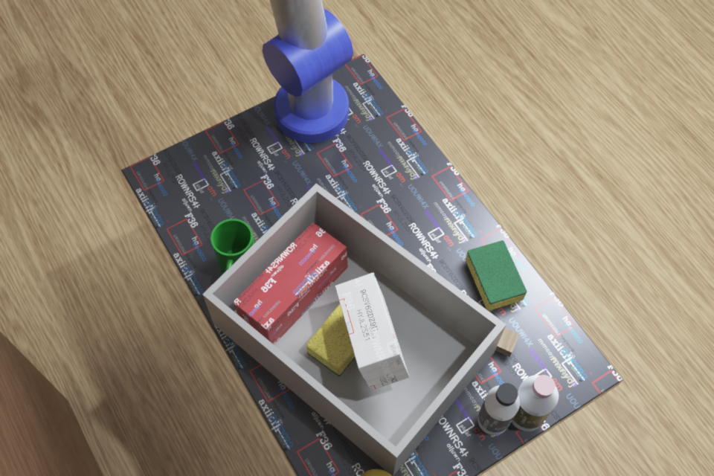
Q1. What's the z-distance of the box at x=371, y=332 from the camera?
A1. I'd say 1.23 m.

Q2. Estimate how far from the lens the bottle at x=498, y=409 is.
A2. Looks like 1.22 m.

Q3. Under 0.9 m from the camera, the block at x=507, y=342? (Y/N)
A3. N

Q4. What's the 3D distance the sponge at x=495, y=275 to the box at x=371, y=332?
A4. Roughly 0.28 m.

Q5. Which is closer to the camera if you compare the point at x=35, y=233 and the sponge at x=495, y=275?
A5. The sponge at x=495, y=275, by the look of it.

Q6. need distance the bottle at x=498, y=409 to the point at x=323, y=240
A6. Around 0.39 m.

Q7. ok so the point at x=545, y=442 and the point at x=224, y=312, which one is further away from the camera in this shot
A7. the point at x=545, y=442

